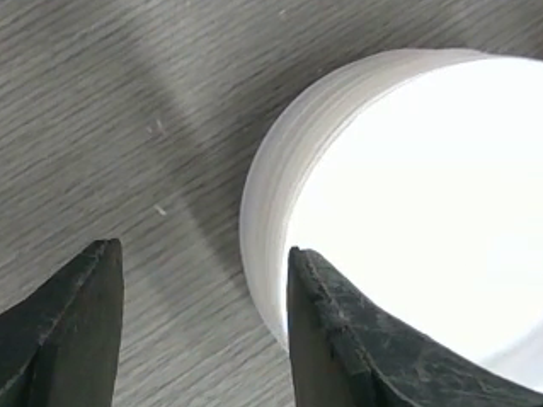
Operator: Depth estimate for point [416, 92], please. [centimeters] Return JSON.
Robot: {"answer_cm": 16.2}
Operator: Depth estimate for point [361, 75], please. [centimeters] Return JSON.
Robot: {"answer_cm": 17.8}
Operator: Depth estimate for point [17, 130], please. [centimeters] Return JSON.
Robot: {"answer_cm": 17.8}
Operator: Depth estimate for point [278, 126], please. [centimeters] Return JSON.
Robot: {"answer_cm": 18.5}
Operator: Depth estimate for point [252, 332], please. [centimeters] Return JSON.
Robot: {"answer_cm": 21.7}
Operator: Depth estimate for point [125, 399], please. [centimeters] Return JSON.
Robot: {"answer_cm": 20.9}
